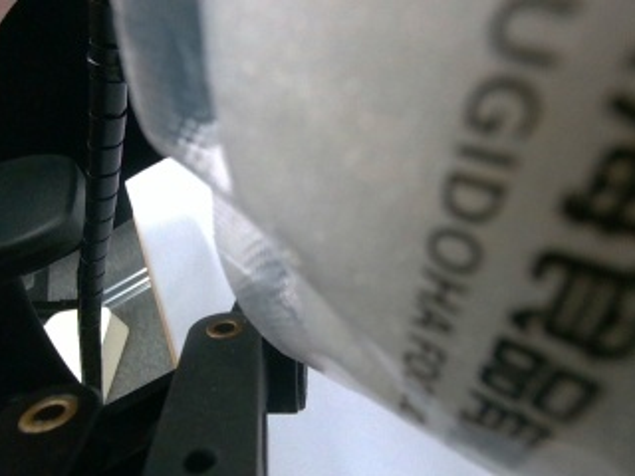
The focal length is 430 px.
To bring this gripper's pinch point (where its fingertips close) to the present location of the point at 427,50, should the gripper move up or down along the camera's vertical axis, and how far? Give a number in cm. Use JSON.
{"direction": "up", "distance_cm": 2.5}

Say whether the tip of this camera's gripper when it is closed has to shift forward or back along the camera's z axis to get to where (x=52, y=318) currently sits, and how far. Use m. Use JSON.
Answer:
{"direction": "forward", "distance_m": 1.067}

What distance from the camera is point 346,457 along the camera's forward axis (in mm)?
190

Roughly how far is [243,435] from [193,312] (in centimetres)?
21.2

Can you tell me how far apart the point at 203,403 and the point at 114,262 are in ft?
4.77

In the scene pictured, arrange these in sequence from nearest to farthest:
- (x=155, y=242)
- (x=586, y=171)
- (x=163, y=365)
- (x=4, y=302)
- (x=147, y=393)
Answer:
(x=586, y=171), (x=147, y=393), (x=4, y=302), (x=155, y=242), (x=163, y=365)

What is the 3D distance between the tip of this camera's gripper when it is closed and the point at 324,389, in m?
0.12

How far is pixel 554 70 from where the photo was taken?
0.122ft

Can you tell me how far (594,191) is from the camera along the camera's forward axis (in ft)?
0.13

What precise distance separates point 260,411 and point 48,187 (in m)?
0.22

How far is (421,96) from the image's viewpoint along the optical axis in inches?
1.75

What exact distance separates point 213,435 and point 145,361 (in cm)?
118.3

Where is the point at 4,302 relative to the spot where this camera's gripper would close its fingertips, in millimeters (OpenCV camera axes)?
(-179, 28, 123)

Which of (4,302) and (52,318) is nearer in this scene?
(4,302)

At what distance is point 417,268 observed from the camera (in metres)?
0.05

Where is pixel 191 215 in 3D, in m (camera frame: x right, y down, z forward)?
(-0.093, -0.017, 0.323)

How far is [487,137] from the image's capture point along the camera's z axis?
0.139ft

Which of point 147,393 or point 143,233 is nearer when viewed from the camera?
point 147,393

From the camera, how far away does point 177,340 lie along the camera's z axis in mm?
257

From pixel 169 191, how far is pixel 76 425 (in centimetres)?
29.6

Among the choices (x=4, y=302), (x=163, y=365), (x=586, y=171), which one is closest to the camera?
(x=586, y=171)

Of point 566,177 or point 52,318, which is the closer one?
point 566,177

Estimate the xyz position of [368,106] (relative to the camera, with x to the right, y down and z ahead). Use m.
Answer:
(0.006, -0.015, 0.048)

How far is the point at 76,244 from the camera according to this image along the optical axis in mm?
228

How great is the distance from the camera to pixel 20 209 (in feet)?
0.74

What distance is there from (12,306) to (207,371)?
209 millimetres

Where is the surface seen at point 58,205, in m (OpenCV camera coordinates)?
(-0.134, -0.017, 0.228)
